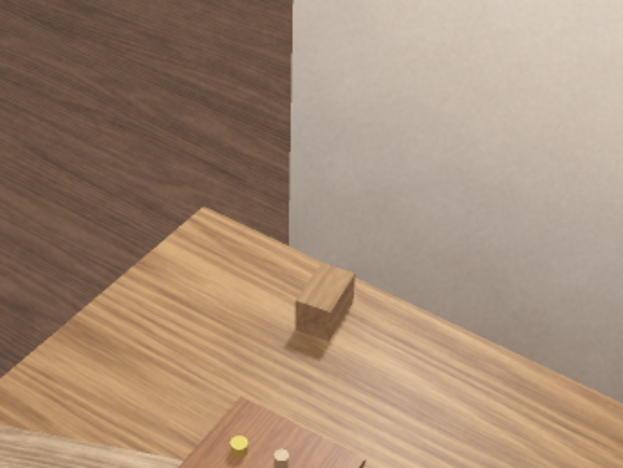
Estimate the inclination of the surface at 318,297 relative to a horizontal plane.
2°
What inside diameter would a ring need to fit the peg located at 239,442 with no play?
17 millimeters
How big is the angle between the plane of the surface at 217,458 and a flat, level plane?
0°
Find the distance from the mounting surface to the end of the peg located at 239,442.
13 millimeters
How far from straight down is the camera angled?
49°
